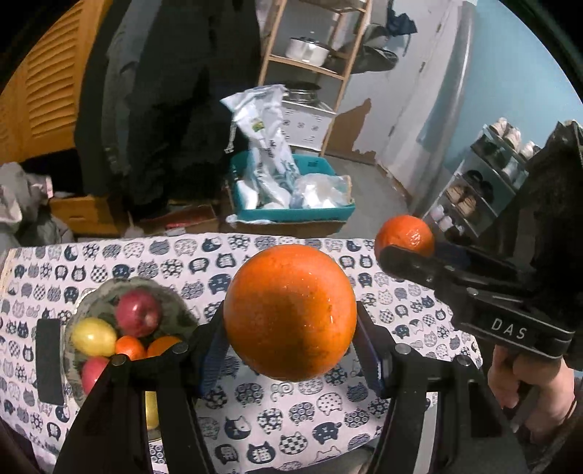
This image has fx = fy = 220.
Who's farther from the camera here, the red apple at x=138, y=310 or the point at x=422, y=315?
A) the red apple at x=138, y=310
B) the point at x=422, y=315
B
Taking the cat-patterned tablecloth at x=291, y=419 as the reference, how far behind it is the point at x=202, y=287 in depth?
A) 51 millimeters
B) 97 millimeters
B
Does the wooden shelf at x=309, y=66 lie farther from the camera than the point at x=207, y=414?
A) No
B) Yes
B
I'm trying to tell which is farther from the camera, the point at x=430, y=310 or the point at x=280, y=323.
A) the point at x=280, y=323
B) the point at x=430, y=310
B
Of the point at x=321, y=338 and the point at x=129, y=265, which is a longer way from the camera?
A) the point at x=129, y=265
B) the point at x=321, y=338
A
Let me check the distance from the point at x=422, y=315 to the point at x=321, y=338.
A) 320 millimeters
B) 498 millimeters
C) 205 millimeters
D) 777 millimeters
B
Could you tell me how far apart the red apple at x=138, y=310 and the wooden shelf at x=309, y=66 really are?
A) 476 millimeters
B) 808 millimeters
B
